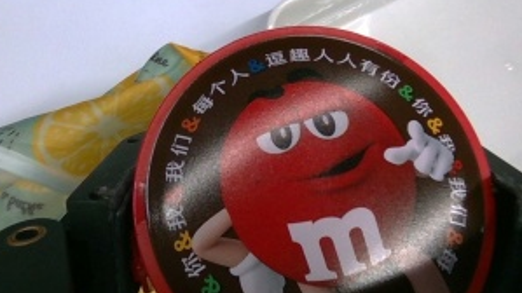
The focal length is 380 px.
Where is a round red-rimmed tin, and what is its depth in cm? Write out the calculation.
Location: (280, 121)
Edge pixels: (135, 181), (489, 181)
Size in the image = 489 − 135 = 354 px
Real size ≈ 6.7 cm
Distance = focal length × real size ÷ size in the image = 380 × 6.7 ÷ 354 = 7.2 cm
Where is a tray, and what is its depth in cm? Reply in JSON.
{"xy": [498, 0], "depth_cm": 29.2}
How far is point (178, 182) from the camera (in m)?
0.069
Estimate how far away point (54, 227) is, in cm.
6.6
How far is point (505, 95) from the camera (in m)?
0.268
